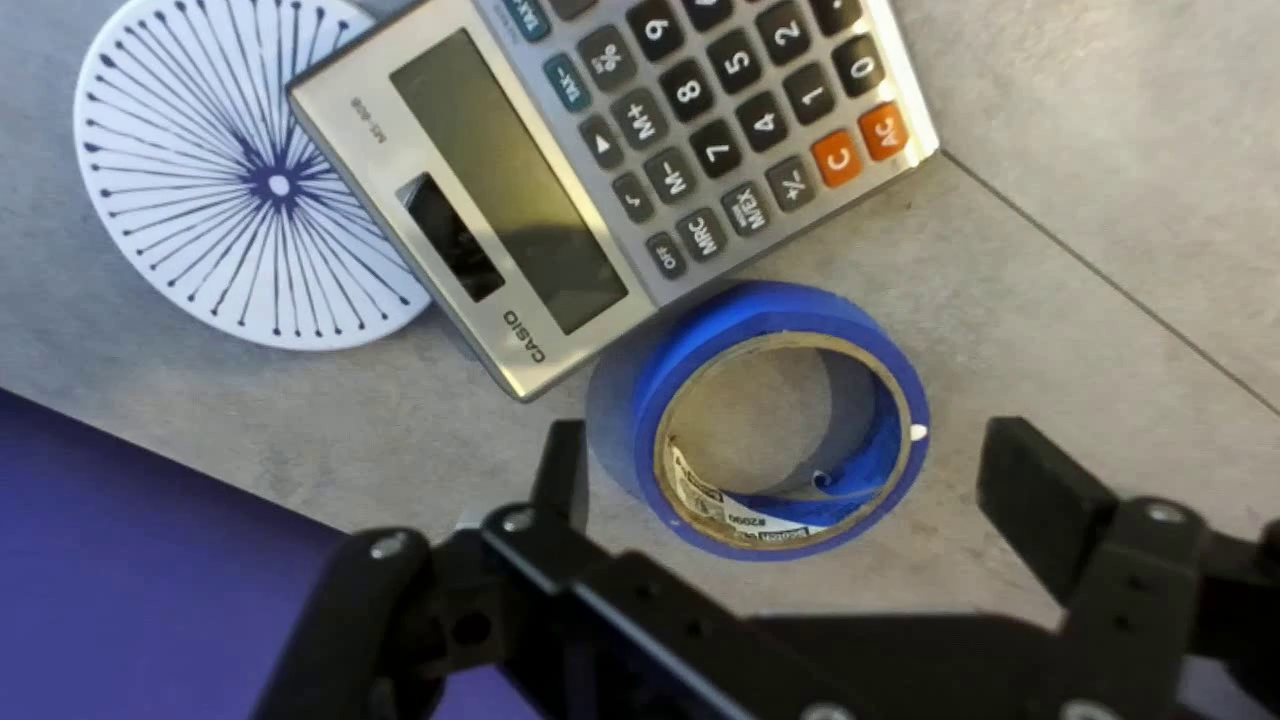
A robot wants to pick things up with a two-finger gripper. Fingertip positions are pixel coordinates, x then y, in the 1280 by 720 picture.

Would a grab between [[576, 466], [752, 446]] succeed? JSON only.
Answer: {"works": true}

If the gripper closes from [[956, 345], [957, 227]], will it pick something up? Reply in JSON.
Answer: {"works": false, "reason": "misses"}

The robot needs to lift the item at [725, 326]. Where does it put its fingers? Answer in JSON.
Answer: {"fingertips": [[832, 388], [936, 350]]}

